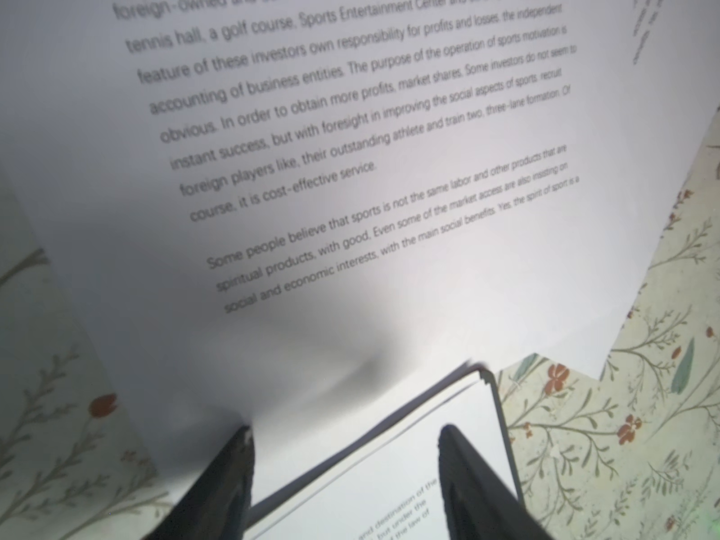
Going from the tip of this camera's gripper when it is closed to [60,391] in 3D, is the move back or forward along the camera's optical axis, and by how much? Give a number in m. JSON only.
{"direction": "back", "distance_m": 0.019}

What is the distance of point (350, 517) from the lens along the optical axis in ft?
0.370

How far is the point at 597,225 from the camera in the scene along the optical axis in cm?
13.8

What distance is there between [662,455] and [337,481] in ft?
0.709

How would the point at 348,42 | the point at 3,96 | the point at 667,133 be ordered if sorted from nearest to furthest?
the point at 3,96, the point at 348,42, the point at 667,133

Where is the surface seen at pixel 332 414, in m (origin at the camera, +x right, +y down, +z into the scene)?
(-0.010, 0.047, 0.105)

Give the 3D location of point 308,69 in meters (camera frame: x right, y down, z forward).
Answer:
(-0.015, -0.052, 0.084)

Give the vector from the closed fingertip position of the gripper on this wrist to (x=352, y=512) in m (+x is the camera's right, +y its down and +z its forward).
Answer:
(0.002, 0.033, 0.019)

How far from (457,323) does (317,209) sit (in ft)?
0.222

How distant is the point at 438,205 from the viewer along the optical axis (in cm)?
10.7

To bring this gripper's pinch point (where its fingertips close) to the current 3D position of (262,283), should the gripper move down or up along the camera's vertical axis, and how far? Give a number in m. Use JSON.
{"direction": "up", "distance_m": 0.047}

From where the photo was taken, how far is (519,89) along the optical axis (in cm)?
11.1

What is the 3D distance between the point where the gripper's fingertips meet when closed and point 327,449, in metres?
0.016

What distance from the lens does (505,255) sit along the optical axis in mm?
122

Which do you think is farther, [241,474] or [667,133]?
[667,133]

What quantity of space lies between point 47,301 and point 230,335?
0.044 m

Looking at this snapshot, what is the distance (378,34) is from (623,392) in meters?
0.200

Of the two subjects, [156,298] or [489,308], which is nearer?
[156,298]

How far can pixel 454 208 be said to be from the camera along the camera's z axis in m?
0.110

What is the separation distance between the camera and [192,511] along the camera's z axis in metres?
0.061

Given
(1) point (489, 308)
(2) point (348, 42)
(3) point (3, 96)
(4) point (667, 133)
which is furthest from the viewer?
(4) point (667, 133)

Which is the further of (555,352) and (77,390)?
(555,352)

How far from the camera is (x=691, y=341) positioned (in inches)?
7.30

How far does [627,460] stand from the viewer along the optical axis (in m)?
0.182

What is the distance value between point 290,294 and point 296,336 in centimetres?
1.3

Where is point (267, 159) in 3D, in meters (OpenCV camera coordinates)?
(-0.026, -0.029, 0.084)

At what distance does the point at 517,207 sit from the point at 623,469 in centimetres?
17.0
